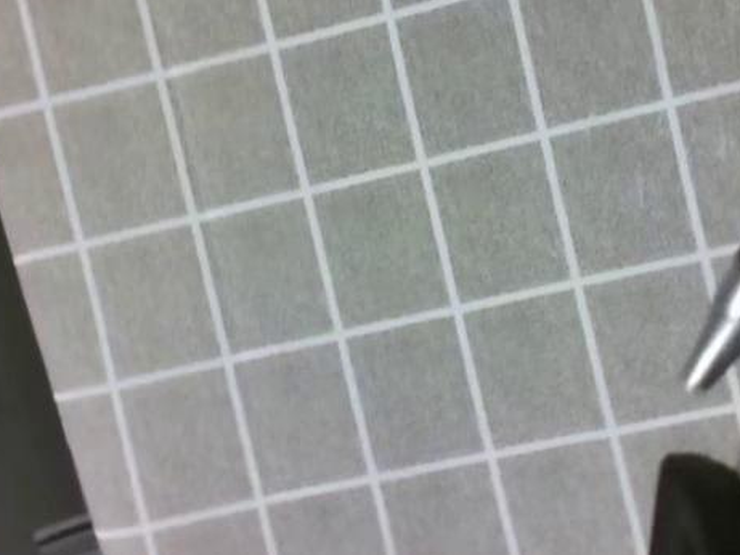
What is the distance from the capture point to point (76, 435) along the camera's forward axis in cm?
32.9

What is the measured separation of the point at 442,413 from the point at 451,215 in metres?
0.063

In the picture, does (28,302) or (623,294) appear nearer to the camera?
(623,294)

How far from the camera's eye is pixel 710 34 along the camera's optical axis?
11.61 inches

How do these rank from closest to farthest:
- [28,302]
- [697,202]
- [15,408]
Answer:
1. [697,202]
2. [28,302]
3. [15,408]

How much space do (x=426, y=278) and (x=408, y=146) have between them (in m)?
0.042

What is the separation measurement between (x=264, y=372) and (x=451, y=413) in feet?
0.205

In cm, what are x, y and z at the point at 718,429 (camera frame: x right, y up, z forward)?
(10.7, -4.7, 30.3)

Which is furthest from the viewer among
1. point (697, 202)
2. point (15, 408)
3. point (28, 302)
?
point (15, 408)

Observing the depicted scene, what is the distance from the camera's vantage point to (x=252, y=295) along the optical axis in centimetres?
31.9

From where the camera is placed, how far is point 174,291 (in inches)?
12.68

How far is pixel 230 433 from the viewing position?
1.058 ft

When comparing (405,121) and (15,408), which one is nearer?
(405,121)

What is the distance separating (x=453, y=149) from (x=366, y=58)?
40mm

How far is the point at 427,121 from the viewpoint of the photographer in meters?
0.308

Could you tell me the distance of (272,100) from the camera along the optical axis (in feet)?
1.029

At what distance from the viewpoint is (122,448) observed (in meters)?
0.327

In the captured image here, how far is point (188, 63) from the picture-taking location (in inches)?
12.46

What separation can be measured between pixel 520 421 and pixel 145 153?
0.490 ft

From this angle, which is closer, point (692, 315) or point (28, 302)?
point (692, 315)

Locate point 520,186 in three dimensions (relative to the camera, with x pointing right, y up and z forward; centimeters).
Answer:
(4.7, 2.8, 30.5)

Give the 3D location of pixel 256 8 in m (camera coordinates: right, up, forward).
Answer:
(-0.036, 0.086, 0.312)

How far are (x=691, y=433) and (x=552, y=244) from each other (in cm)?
7.2
